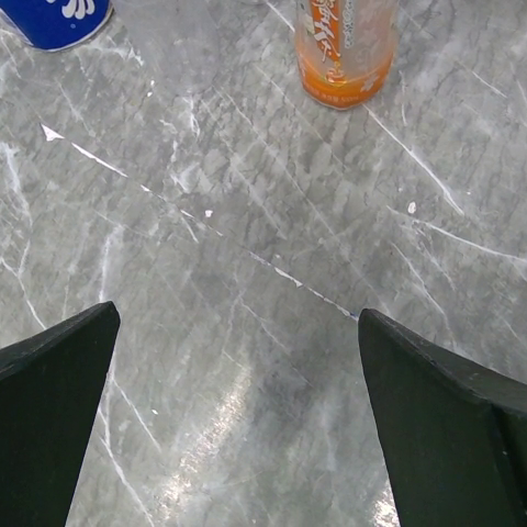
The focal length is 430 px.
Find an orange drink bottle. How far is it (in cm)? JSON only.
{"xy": [346, 37], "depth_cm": 24.5}
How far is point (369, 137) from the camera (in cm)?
30.9
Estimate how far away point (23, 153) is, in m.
0.359
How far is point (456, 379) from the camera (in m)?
0.085
